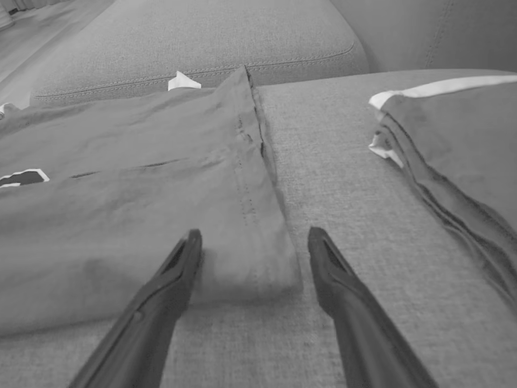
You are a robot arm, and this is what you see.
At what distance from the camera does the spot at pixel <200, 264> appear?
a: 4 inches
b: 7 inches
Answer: a
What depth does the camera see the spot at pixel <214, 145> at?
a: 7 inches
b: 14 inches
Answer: a
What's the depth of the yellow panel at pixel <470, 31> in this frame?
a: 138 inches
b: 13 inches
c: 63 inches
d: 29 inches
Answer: b
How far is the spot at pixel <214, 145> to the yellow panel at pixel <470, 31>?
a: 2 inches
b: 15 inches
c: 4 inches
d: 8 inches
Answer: b
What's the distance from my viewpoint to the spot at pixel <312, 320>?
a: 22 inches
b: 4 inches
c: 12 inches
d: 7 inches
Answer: b
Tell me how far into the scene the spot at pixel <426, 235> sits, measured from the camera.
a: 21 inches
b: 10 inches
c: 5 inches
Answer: c
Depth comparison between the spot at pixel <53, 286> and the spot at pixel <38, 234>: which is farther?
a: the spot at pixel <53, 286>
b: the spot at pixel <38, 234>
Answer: b
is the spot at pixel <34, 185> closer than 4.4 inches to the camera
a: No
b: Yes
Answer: a
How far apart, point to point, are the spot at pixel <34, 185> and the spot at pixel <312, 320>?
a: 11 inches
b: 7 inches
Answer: b
